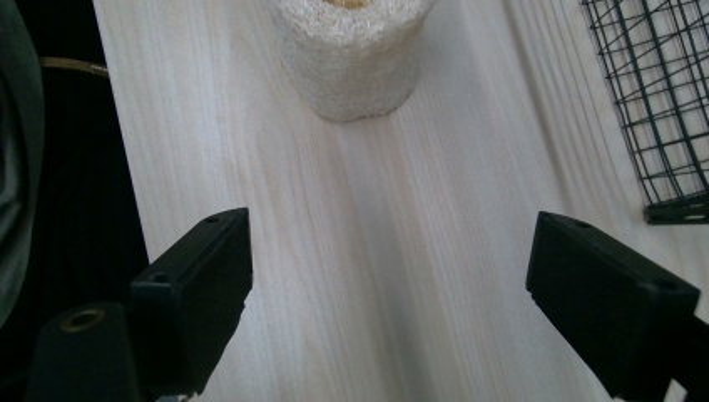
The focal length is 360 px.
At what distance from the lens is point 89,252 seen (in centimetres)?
27.4

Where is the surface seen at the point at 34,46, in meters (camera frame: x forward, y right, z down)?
(0.292, -0.258, -0.125)

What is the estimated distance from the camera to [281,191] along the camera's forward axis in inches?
7.06

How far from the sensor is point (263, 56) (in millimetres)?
184

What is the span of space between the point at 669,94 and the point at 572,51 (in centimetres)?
5.1

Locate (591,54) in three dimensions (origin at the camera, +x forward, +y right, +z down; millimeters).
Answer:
(180, 118, -73)

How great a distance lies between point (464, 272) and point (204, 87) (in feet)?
0.519

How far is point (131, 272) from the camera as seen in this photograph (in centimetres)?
27.4

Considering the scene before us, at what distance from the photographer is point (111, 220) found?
0.908 feet

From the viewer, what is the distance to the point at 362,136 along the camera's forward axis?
181mm

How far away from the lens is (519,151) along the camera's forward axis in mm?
178

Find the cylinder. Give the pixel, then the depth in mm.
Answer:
(357, 57), 117 mm

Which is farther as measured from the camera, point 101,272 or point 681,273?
point 101,272

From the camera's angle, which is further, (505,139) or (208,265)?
(505,139)

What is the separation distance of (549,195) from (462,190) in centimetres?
4.2

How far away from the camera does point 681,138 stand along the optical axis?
0.175m

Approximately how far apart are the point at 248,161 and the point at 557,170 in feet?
0.499

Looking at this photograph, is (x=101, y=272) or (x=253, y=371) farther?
(x=101, y=272)
